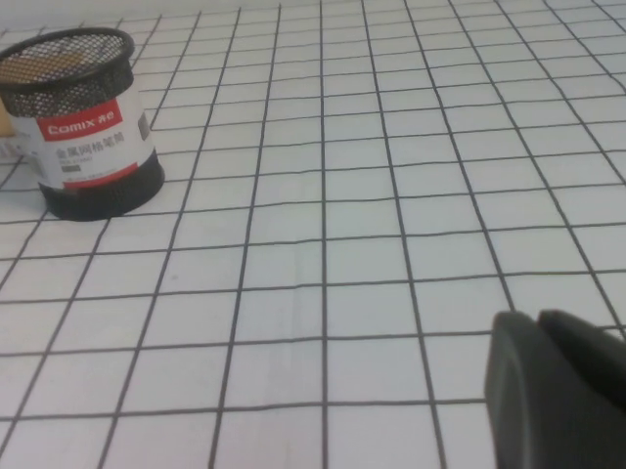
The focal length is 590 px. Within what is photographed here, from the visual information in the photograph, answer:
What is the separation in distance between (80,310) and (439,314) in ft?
0.64

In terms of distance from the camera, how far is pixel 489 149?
1.362 ft

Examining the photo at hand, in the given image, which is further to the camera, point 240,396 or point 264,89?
point 264,89

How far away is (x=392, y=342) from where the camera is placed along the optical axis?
289 millimetres

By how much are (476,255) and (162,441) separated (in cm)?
19.1

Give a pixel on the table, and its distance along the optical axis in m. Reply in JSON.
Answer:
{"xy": [292, 294], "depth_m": 0.321}

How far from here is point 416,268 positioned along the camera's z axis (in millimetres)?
328

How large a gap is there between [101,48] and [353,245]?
21.5 centimetres

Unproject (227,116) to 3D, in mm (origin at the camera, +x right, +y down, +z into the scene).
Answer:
(-65, -104, 494)

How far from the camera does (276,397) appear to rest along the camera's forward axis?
0.27m

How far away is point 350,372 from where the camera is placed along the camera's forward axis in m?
0.28

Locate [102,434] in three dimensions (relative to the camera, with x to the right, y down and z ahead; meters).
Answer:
(-0.090, 0.086, 0.265)

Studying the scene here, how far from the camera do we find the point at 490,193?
1.227 ft

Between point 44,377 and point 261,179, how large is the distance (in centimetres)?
19.0

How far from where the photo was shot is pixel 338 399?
0.27 metres

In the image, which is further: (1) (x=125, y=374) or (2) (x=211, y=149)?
(2) (x=211, y=149)

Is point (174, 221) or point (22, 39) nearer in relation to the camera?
point (174, 221)

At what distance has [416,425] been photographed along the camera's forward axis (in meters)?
0.25
